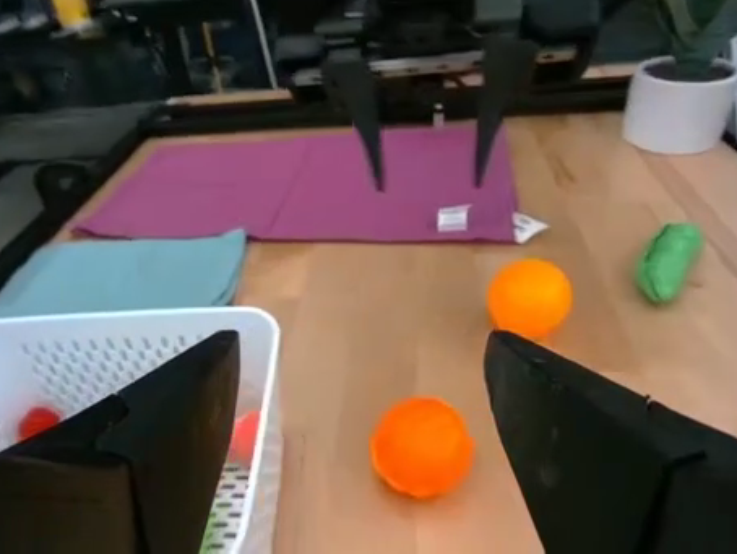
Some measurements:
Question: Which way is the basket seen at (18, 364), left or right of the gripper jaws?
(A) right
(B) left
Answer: B

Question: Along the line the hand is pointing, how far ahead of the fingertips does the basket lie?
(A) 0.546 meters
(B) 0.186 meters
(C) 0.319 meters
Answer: B

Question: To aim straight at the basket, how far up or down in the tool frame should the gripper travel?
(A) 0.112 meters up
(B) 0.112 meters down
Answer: B

